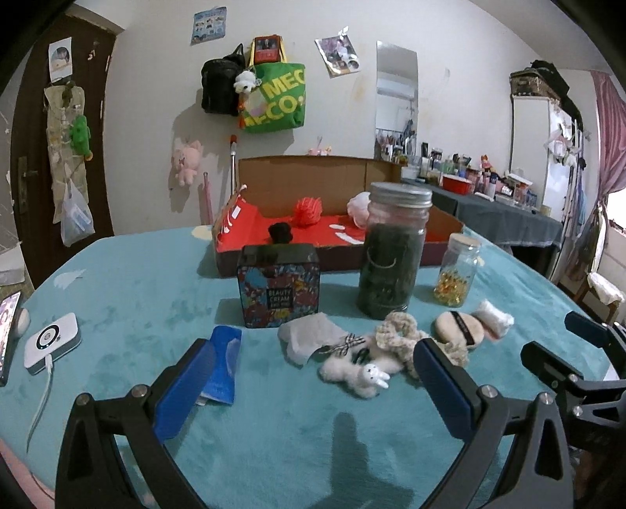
As far as I can tell, the point at (216, 176) is 120 cm from the camera.
The distance between the lens and the point at (504, 355) is 17 cm.
The point at (367, 464) has a depth from the camera of 10 cm.
Going straight from the point at (280, 331) to the point at (401, 297) covers 12 cm.
The distance from the camera to the point at (401, 297) is 21 cm.
